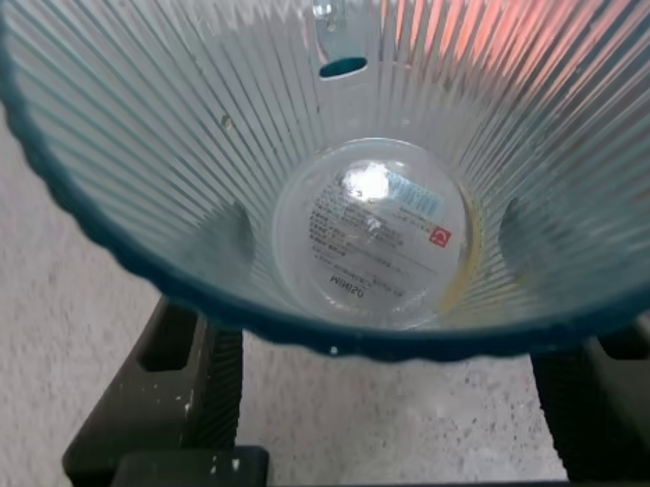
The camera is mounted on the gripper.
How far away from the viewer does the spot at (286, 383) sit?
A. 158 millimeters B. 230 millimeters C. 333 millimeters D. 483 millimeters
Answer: C. 333 millimeters
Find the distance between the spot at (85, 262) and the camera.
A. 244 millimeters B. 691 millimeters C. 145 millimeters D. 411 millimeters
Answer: D. 411 millimeters
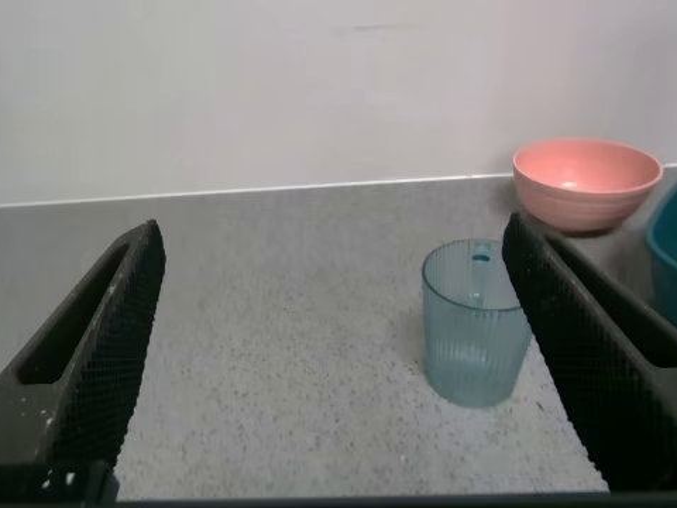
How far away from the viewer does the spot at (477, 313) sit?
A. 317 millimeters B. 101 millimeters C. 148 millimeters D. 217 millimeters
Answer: A. 317 millimeters
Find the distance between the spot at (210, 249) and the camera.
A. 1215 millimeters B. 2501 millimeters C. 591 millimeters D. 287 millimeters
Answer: C. 591 millimeters
